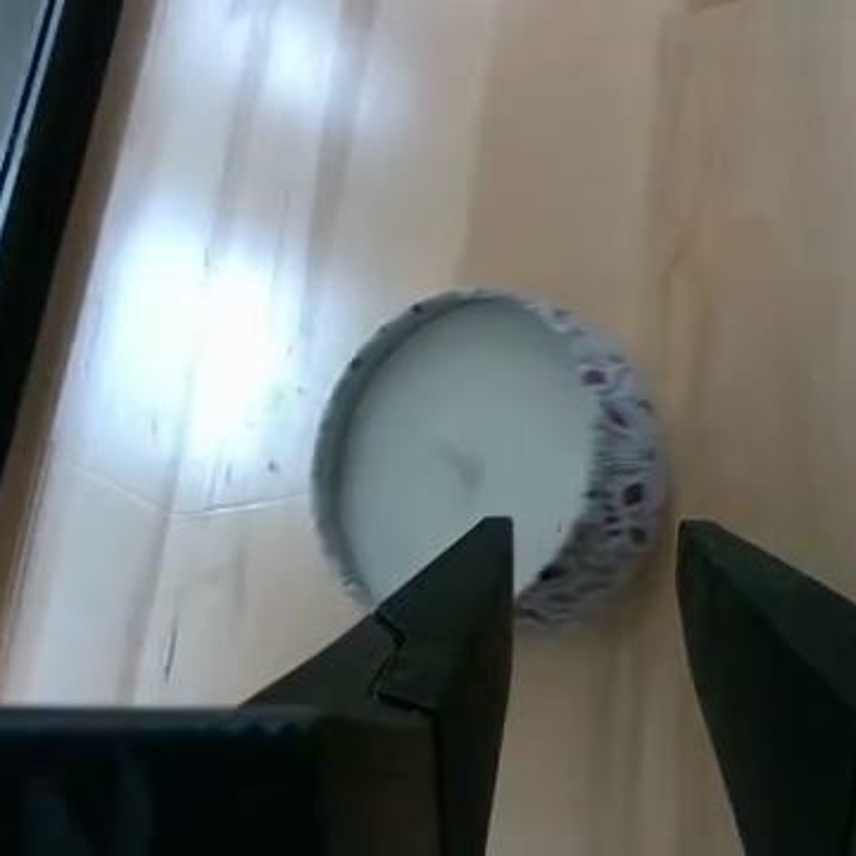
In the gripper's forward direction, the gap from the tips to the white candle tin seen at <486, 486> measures 0.022 m.
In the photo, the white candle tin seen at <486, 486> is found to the left of the gripper.
